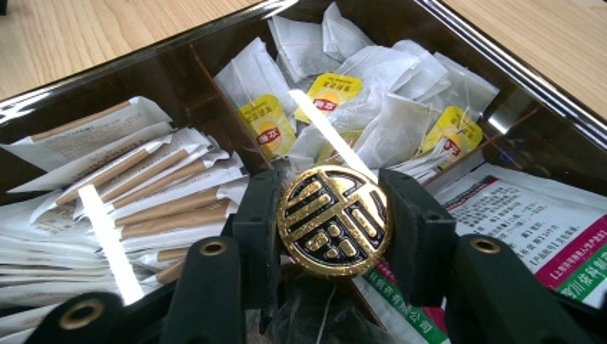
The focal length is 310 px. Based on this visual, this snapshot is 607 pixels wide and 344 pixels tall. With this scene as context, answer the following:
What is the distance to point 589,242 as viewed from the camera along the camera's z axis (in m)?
0.121

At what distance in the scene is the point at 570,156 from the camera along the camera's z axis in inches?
5.70

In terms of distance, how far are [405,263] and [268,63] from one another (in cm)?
12.5

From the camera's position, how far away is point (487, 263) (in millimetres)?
61

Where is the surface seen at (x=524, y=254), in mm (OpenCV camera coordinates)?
(87, 32, 121)

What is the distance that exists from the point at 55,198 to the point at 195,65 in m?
0.091

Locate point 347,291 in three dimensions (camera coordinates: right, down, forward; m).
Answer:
(0.015, 0.042, 0.109)

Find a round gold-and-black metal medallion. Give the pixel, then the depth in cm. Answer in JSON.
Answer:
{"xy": [332, 220], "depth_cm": 8.7}

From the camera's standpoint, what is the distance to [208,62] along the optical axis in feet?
0.557

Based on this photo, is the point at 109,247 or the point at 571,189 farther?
the point at 571,189

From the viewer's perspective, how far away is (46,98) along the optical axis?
13.6 cm

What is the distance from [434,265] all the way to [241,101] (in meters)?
0.128

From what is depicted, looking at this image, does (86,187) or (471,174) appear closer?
(86,187)

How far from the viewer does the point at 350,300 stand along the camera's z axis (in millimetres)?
106

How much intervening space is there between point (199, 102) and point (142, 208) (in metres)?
0.076

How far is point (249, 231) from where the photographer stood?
0.070 m

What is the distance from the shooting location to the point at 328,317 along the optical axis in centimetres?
10.1

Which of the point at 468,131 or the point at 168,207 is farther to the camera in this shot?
the point at 468,131
